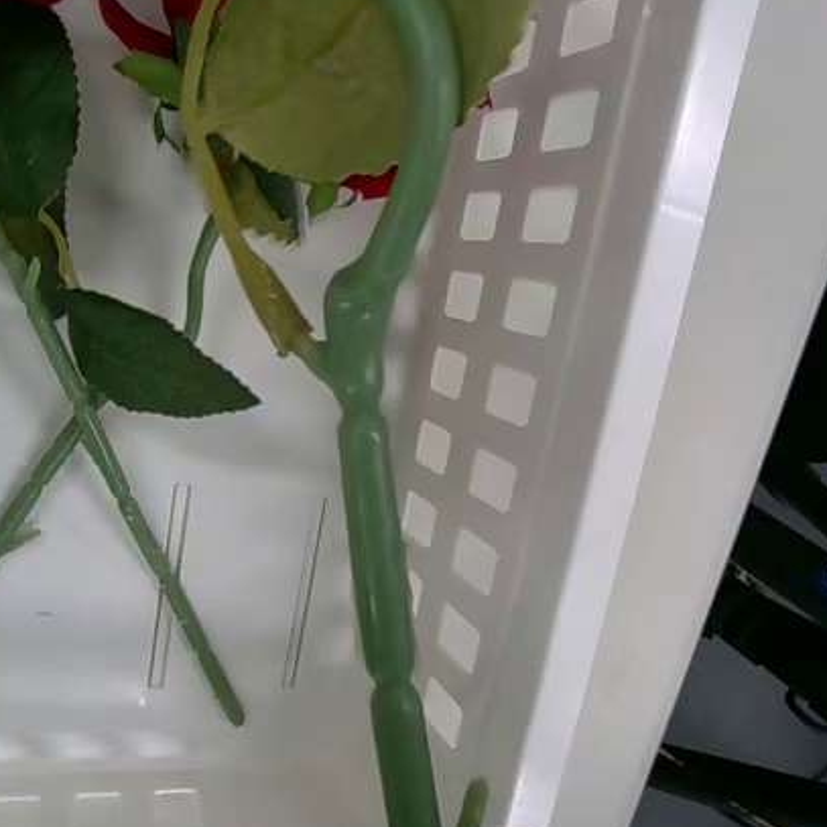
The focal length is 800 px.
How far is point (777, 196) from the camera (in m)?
0.315
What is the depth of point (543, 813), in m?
0.220
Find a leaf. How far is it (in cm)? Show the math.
Pixel: (135, 358)
Edges: (67, 311), (214, 413)
Span in pixels = sqrt((214 - 67)^2 + (413 - 311)^2) = 179 px
Physical span ≈ 4.4 cm
Depth = focal length * physical span / span in pixels = 800 * 4.4 / 179 = 19.7 cm
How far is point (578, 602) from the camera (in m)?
0.203
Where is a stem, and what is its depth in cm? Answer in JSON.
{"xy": [86, 427], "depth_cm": 24.0}
